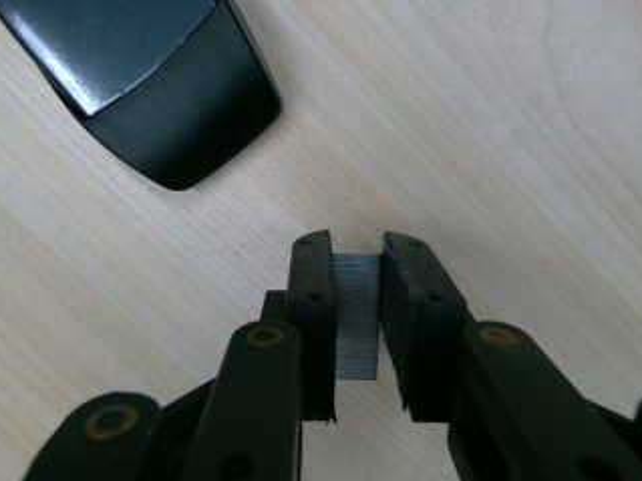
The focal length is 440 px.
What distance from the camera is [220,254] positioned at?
12.9 centimetres

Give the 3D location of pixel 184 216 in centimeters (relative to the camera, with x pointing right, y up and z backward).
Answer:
(-4.0, 0.7, -12.8)

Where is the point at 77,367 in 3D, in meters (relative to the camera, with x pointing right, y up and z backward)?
(-0.079, -0.041, -0.140)

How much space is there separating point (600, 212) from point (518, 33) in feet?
0.173

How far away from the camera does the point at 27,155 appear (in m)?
0.128

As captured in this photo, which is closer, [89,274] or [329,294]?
[329,294]

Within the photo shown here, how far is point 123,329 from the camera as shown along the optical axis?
0.447ft

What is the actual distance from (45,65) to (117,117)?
0.86 inches

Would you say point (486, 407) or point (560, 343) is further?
point (560, 343)

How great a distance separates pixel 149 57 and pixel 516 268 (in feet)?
0.363

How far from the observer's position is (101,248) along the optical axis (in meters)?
0.132

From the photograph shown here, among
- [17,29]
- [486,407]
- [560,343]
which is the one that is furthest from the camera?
[560,343]

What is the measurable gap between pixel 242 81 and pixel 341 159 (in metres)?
0.033

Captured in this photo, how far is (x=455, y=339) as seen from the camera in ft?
0.242

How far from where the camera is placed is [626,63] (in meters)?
0.111

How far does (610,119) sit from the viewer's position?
0.114 metres

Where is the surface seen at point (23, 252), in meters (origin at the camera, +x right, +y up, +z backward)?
(-0.092, -0.004, -0.134)

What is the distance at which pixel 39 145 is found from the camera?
12.7 centimetres

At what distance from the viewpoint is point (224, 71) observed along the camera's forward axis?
10.4 centimetres

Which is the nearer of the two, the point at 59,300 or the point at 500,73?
the point at 500,73

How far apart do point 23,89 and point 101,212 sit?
41 mm

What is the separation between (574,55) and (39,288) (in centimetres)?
16.7

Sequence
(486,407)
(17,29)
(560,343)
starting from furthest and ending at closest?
(560,343) → (17,29) → (486,407)
